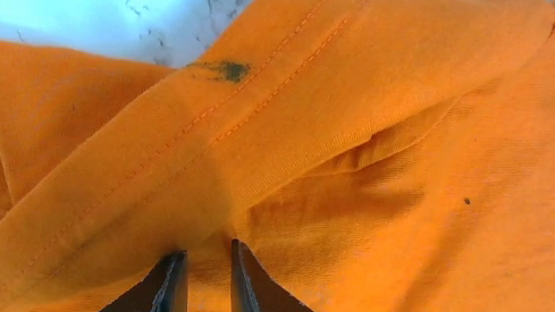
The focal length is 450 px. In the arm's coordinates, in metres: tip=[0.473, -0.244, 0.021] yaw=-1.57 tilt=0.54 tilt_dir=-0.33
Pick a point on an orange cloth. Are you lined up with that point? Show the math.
Orange cloth: at (390, 107)
Where the gripper would land: (206, 252)
Error right in the picture ≈ 0.045 m
Error up in the picture ≈ 0.051 m
Picture right, in the arm's axes = (cos(yaw), sin(yaw)) = (cos(-1.57), sin(-1.57)) = (0.001, -1.000)
Picture up, in the arm's axes = (-sin(yaw), cos(yaw)) = (1.000, 0.001)
Move = error right × picture right + error up × picture up = 0.045 × (0.001, -1.000) + 0.051 × (1.000, 0.001) = (0.051, -0.045) m
Goal = tip + move = (0.473, -0.244) + (0.051, -0.045) = (0.524, -0.289) m
Length of the move = √(0.051² + (-0.045)²) = 0.068 m
Lined up (within 0.02 m)? 0.068 ≥ 0.02, so no
